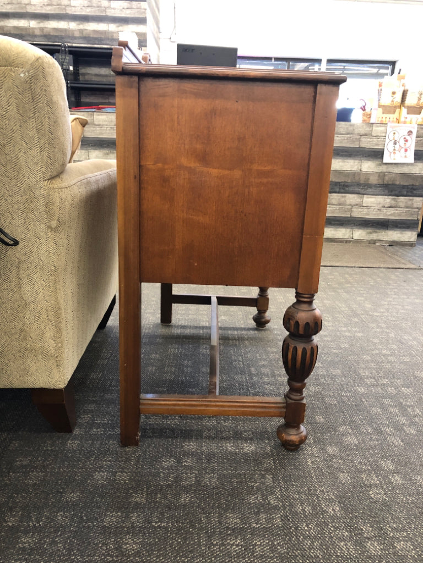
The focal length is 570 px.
The wooden sofa foot located at 57,406 sits 146 centimeters from the camera.
Side to side, the width of the cabinet side panel located at 224,180 is about 39 centimeters.
The carved turned leg located at 298,365 is roughly 7 centimeters across.
Seen from the camera, the carved turned leg located at 298,365 lies at a depth of 144 centimeters.
Tip to tip, the carved turned leg located at 298,365 measures about 40 centimeters.
